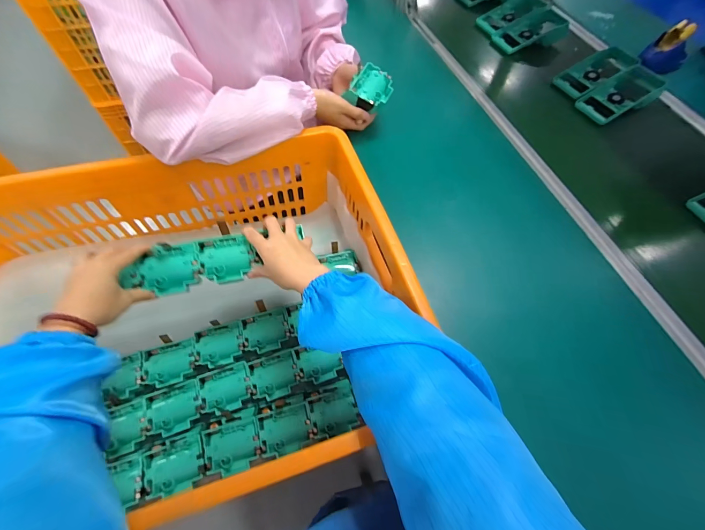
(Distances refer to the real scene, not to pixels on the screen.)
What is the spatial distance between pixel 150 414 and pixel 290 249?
12.82 inches

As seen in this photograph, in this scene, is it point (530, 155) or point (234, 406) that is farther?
point (530, 155)

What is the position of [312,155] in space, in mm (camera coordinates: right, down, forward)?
(-70, -190, 552)

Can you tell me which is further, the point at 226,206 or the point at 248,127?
the point at 226,206

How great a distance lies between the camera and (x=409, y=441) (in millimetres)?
233

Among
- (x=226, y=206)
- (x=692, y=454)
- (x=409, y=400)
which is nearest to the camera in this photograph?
(x=409, y=400)

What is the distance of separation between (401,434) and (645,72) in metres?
0.95

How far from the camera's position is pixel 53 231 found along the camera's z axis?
0.52 meters

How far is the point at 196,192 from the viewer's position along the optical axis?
54.8 cm

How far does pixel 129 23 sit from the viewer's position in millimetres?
387

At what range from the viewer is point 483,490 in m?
0.20

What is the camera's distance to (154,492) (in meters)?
0.42

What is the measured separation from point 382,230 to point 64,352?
0.36m

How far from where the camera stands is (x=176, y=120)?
1.403 ft

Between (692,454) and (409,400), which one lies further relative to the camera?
(692,454)

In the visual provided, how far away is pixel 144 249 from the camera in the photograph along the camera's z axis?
412 millimetres

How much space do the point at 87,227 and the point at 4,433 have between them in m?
0.39

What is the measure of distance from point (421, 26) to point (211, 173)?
0.71 metres

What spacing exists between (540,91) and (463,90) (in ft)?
0.78

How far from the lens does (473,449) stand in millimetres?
213

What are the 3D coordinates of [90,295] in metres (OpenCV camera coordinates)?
(-0.275, 0.032, 0.335)

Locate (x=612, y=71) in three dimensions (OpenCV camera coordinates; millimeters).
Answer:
(626, -466, 767)

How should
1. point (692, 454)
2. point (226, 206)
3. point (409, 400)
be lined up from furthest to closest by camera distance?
point (226, 206) → point (692, 454) → point (409, 400)
